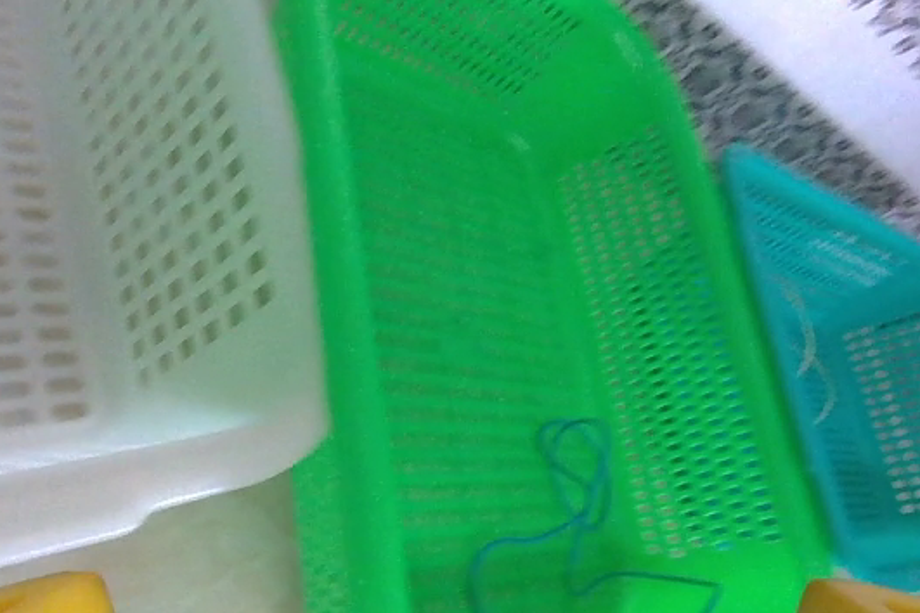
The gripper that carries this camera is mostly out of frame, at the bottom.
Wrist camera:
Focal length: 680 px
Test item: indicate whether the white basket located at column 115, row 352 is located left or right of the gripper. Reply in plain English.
Aligning the TCP with the white basket located at column 115, row 352 requires a shift to the left.

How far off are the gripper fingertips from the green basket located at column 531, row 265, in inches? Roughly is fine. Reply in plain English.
The Euclidean distance from the gripper fingertips to the green basket located at column 531, row 265 is 13 inches.

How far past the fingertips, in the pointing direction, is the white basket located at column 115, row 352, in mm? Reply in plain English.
The forward distance from the fingertips along the gripper's axis to the white basket located at column 115, row 352 is 157 millimetres.

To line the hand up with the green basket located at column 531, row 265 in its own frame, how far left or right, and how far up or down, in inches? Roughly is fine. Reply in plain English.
Aligning the claw with the green basket located at column 531, row 265 in gripper coordinates takes 2 inches right and 2 inches down.

